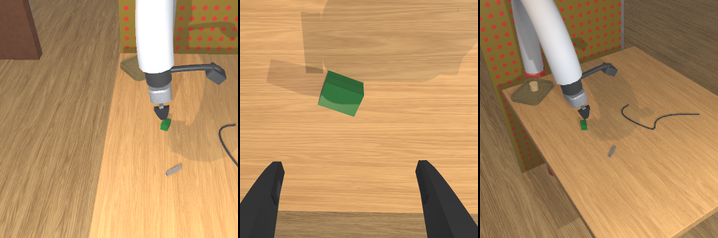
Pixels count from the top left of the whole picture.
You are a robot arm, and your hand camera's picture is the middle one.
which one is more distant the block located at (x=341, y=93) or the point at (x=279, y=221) The point at (x=279, y=221) is the more distant one.
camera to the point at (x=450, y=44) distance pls Roughly 17.9 cm.
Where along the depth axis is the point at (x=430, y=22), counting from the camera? About 17.1 cm from the camera.
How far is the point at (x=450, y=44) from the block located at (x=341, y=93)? 8.6 cm or so.
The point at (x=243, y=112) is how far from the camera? 20.9 cm or so.
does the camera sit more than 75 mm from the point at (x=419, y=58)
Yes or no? Yes.
